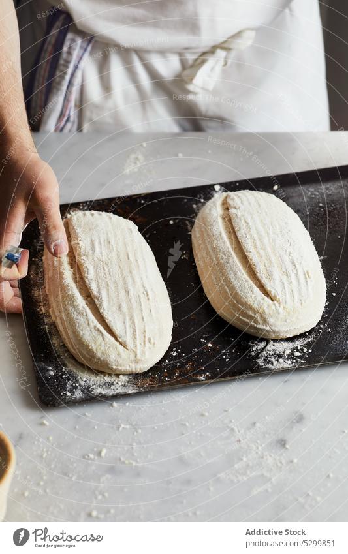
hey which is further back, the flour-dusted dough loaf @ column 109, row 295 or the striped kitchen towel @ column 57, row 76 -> That's the striped kitchen towel.
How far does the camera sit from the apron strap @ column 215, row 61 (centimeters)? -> Estimated at 132.6 centimeters.
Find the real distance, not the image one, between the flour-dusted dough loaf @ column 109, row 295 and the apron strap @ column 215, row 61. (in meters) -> About 0.437 meters.
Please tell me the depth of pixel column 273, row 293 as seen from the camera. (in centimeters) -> Close to 109.7 centimeters.
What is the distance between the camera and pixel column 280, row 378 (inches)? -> About 42.3 inches from the camera.
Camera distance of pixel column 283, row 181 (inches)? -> Somewhere near 51.0 inches.
